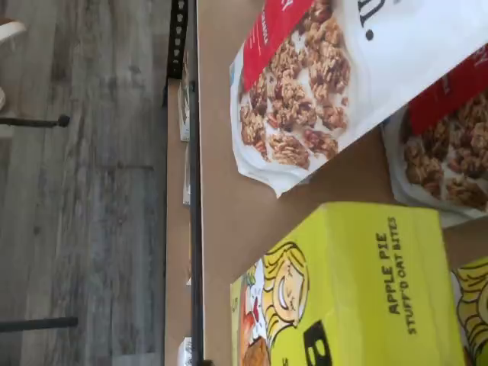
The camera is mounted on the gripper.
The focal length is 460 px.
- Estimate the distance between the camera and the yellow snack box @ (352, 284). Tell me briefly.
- Somewhere near 15.8 cm.
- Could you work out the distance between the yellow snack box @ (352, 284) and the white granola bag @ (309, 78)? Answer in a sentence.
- That's roughly 12.6 cm.
